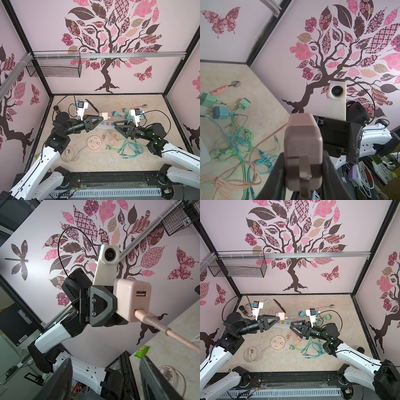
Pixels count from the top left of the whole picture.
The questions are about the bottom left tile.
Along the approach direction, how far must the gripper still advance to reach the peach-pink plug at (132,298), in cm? Something like 4.6 cm.
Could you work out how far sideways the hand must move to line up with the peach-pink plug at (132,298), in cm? Should be 2.6 cm to the right.
